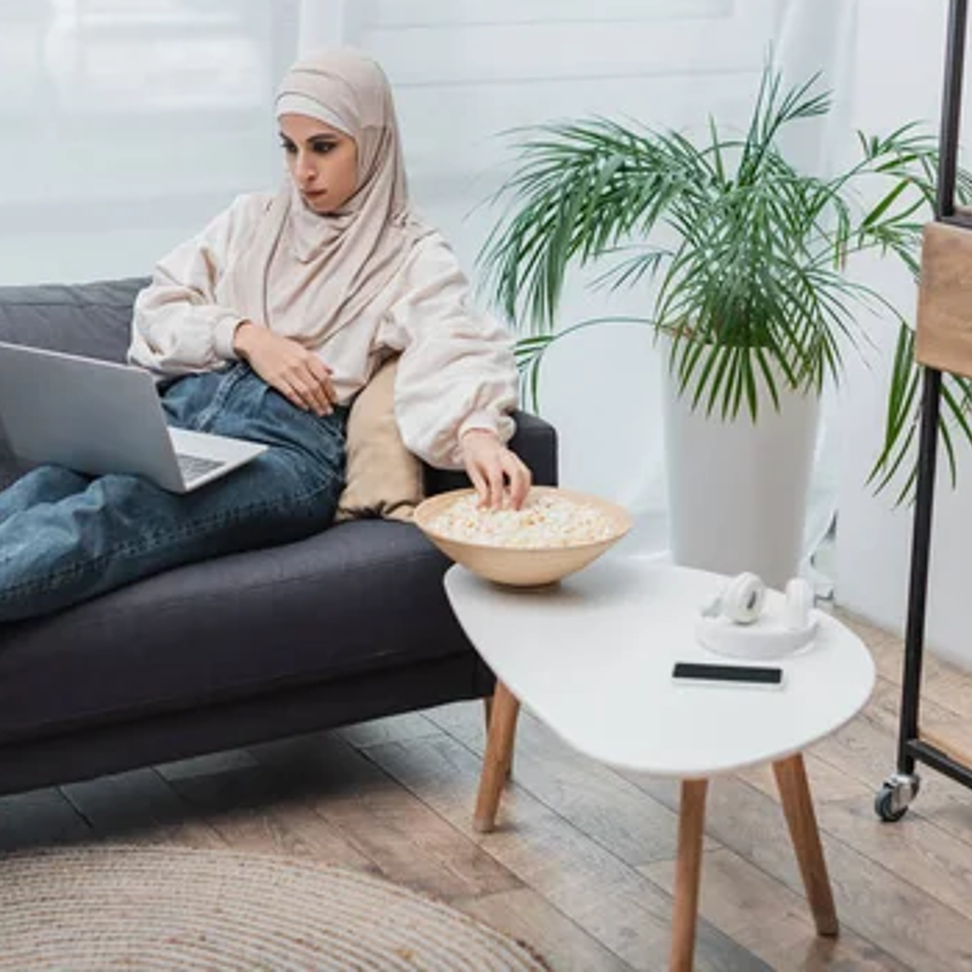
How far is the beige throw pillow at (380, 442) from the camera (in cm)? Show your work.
Edge pixels: (388, 360), (385, 518)
Physical size across the view ~ 22.6 cm
Size in the image = sqrt((388 - 385)**2 + (518 - 360)**2) = 158 px
Focal length ~ 2270 px
Distance from the camera = focal length * physical size / size in the image = 2270 * 22.6 / 158 = 324.7 cm
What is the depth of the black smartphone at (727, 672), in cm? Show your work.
Edge pixels: (672, 670), (782, 676)
Physical size across the view ~ 12.6 cm
Size in the image = sqrt((782 - 672)**2 + (676 - 670)**2) = 110 px
Distance from the camera = focal length * physical size / size in the image = 2270 * 12.6 / 110 = 260.0 cm
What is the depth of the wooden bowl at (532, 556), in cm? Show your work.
Edge pixels: (416, 526), (631, 517)
Physical size across the view ~ 27.0 cm
Size in the image = sqrt((631 - 416)**2 + (526 - 517)**2) = 215 px
Distance from the camera = focal length * physical size / size in the image = 2270 * 27.0 / 215 = 285.1 cm
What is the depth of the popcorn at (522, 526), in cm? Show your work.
Edge pixels: (424, 522), (617, 522)
Physical size across the view ~ 24.7 cm
Size in the image = 617 - 424 = 193 px
Distance from the camera = focal length * physical size / size in the image = 2270 * 24.7 / 193 = 290.5 cm
